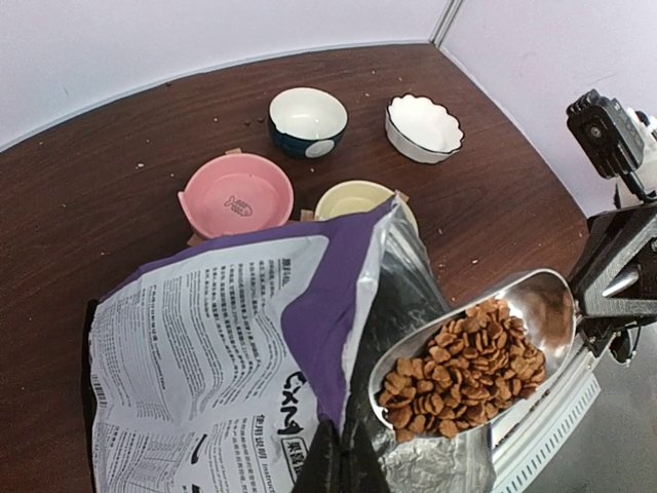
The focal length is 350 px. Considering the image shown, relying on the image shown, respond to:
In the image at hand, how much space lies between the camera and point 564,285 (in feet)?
0.482

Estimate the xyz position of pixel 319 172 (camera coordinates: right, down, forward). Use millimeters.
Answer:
(-25, -122, 488)

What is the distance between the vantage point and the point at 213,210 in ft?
1.300

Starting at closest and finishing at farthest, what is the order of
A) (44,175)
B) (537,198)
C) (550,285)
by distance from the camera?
(550,285)
(44,175)
(537,198)

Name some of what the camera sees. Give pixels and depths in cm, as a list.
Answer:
- scoop (539, 302): 15.4 cm

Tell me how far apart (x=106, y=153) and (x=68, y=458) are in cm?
41.6

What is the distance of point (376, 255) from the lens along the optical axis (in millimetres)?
133

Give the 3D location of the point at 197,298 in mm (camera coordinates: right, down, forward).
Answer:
(-80, 24, 186)

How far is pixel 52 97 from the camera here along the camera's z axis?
402 millimetres

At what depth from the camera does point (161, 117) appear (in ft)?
1.552

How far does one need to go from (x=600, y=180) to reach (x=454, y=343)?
0.736 meters

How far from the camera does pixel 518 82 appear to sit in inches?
26.78

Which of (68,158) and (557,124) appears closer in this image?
(68,158)

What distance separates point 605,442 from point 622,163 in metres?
0.511

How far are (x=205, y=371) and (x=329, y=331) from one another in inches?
3.82

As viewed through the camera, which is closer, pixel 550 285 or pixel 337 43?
pixel 550 285

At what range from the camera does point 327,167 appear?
495mm

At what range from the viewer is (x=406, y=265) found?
0.526 ft
